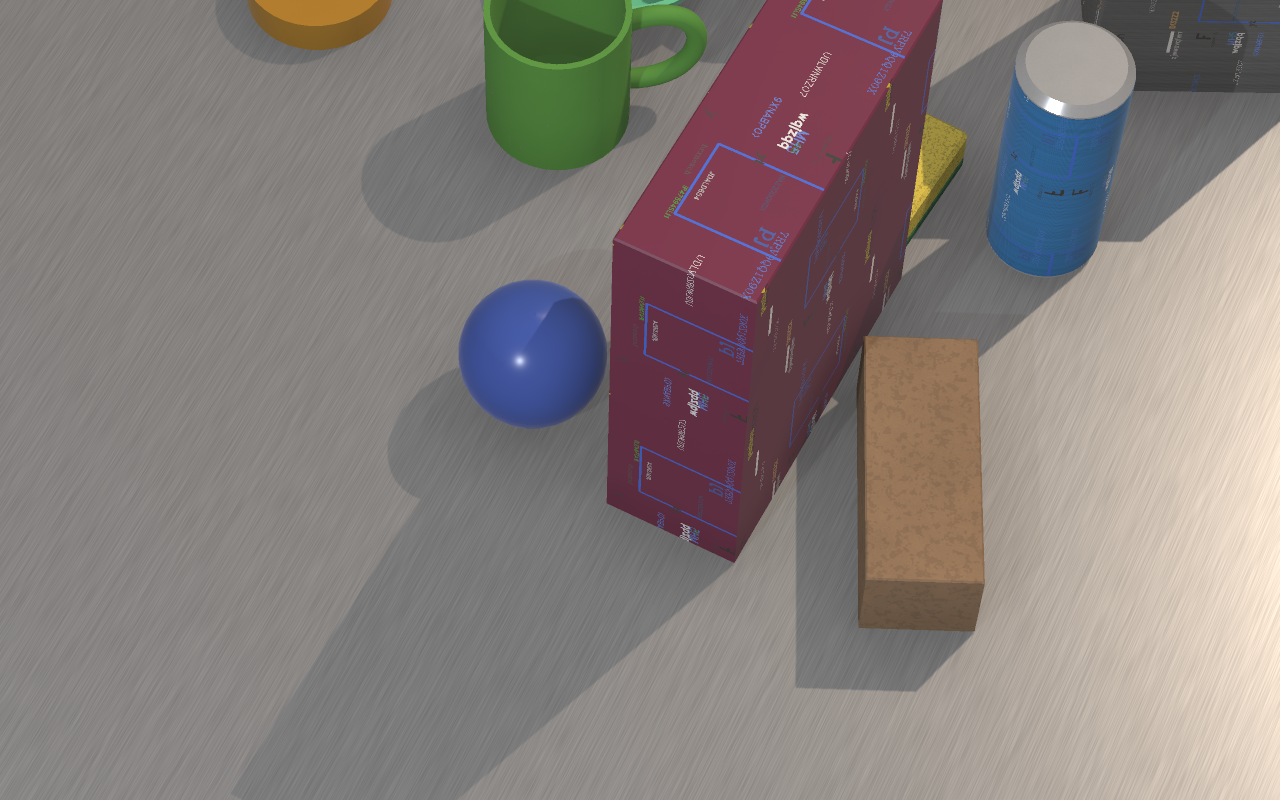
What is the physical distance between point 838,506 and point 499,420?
156mm

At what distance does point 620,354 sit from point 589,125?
21.2cm

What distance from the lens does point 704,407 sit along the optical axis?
58.08 inches

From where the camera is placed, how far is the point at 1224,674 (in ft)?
5.079

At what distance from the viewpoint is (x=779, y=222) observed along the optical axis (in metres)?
1.410

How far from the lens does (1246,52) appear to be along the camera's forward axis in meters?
1.683

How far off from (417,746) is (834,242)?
0.281 meters

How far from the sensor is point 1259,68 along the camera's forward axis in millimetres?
1694

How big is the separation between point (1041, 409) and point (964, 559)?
0.121 meters

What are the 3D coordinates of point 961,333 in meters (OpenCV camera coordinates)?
(0.148, -0.031, 1.637)

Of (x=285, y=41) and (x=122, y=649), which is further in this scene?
(x=285, y=41)

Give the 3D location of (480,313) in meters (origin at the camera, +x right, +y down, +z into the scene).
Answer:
(-0.071, -0.038, 1.571)

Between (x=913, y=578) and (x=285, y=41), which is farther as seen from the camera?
(x=285, y=41)

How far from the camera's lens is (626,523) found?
1.581 meters

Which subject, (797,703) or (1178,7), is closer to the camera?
(797,703)

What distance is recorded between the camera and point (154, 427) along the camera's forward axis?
63.09 inches

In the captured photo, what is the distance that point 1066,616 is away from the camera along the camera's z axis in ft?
5.123
